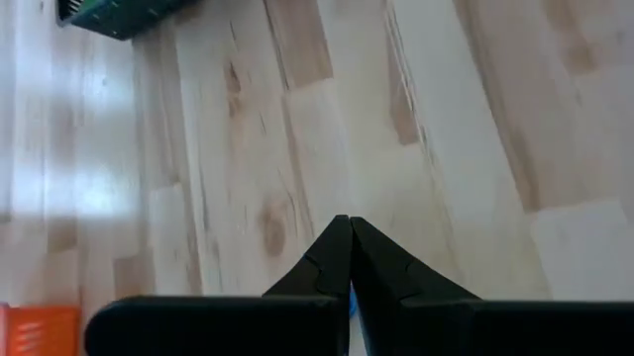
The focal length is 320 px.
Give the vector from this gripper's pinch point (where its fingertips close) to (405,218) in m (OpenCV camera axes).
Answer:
(0.043, 0.004, 0.089)

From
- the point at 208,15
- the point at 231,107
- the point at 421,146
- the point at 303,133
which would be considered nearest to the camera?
the point at 421,146

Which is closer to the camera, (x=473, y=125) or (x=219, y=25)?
(x=473, y=125)

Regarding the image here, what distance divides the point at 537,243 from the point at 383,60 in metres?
0.15

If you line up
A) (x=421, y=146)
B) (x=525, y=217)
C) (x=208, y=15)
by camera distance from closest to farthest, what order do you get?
(x=525, y=217) < (x=421, y=146) < (x=208, y=15)

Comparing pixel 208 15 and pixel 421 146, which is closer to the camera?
pixel 421 146

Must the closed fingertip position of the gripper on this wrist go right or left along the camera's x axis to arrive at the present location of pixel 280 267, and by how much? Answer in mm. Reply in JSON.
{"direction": "left", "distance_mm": 37}

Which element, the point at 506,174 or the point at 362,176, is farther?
the point at 362,176

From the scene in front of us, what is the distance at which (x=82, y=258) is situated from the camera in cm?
28.4

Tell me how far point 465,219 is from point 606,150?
3.16 inches

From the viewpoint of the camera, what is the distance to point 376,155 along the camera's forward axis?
0.21 metres

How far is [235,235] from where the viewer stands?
23.7 cm

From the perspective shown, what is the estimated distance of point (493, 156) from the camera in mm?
187

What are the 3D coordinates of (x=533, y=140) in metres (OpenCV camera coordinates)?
(0.122, -0.023, 0.182)

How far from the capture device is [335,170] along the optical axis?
219mm

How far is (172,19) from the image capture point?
0.964 ft

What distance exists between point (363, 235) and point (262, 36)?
0.22 metres

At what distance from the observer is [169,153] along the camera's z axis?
0.27 meters

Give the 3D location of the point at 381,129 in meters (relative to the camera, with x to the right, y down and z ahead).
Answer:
(0.041, -0.034, 0.212)

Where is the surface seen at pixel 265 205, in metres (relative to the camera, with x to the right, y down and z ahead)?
(-0.039, 0.018, 0.232)

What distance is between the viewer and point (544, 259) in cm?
17.1

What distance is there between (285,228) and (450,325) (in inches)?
7.39

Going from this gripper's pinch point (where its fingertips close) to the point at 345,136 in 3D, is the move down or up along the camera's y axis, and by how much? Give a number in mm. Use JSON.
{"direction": "up", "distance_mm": 49}

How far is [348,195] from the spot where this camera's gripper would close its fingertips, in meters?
0.10

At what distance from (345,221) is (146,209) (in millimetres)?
228

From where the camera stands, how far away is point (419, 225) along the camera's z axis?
0.640 feet

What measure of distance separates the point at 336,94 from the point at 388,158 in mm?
61
